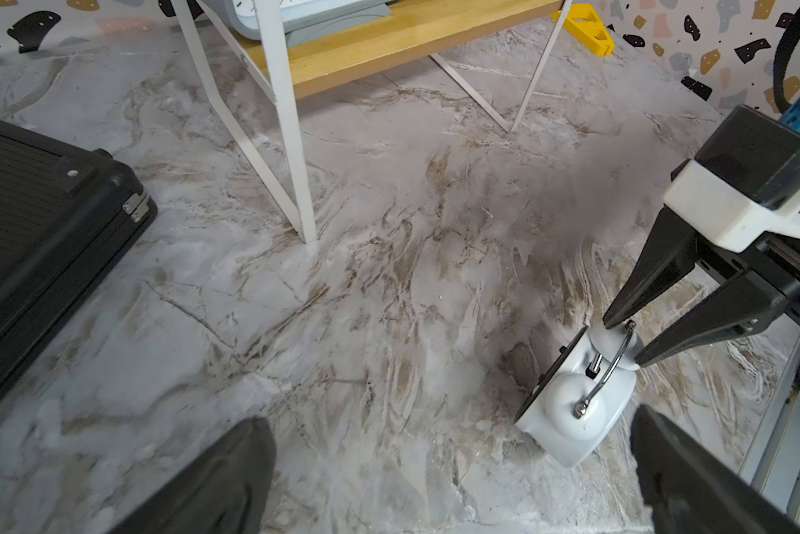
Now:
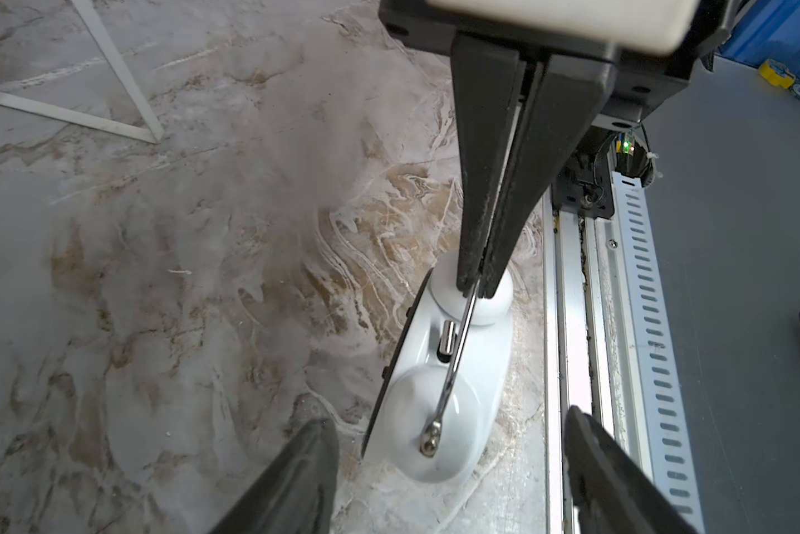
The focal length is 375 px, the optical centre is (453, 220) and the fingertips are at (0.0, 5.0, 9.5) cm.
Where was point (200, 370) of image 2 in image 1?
[472, 277]
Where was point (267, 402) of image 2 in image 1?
[500, 328]
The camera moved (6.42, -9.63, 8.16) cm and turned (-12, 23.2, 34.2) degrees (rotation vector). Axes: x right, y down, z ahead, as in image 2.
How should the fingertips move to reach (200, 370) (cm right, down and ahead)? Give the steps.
In image 1: (472, 277)
Lens distortion: small
Corrected for the turn = (472, 277) rotated by (12, -23.2, -34.2) degrees = (331, 227)
Parallax in y = 227 − 370 = -143 px
Pixels from centre = 227 − 220 = 7 px
Depth = (focal length × move down − pixels from centre × move ahead) ÷ parallax = (375 × (-9.63) − 7 × 8.16) ÷ (-143) = (-3611.25 − 57.12) ÷ (-143) = -3668.37 ÷ (-143) = 25.7 cm
Right of the camera ≈ -17.3 cm
Down from the camera ≈ 9.6 cm
Offset = (right, down, depth) − fingertips = (-17.3, 9.6, 25.7) − (0.0, 5.0, 9.5) = (-17.3, 4.6, 16.2) cm
Would the fingertips close on that exact spot? no
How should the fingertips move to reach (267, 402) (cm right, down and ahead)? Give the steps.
In image 1: (500, 328)
Lens distortion: small
Corrected for the turn = (500, 328) rotated by (12, -23.2, -34.2) degrees = (384, 251)
Parallax in y = 251 − 402 = -151 px
Pixels from centre = 251 − 220 = 31 px
Depth = (focal length × move down − pixels from centre × move ahead) ÷ parallax = (375 × (-9.63) − 31 × 8.16) ÷ (-151) = (-3611.25 − 252.96) ÷ (-151) = -3864.21 ÷ (-151) = 25.6 cm
Right of the camera ≈ -12.7 cm
Down from the camera ≈ 11.5 cm
Offset = (right, down, depth) − fingertips = (-12.7, 11.5, 25.6) − (0.0, 5.0, 9.5) = (-12.7, 6.5, 16.1) cm
Would the fingertips close on that exact spot? no
